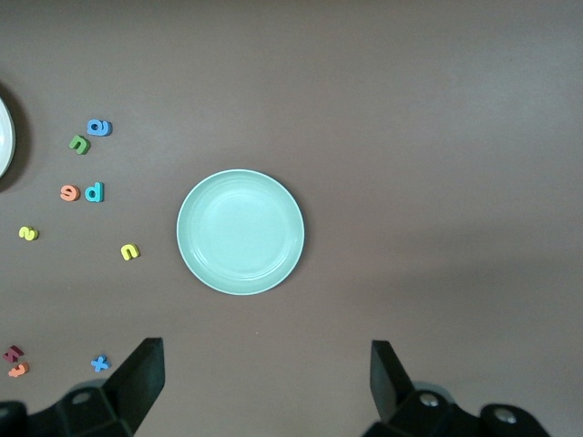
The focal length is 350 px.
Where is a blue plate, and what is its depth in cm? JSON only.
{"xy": [240, 227], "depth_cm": 56.6}
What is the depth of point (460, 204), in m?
0.56
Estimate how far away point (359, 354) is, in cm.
59.7
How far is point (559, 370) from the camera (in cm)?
59.2
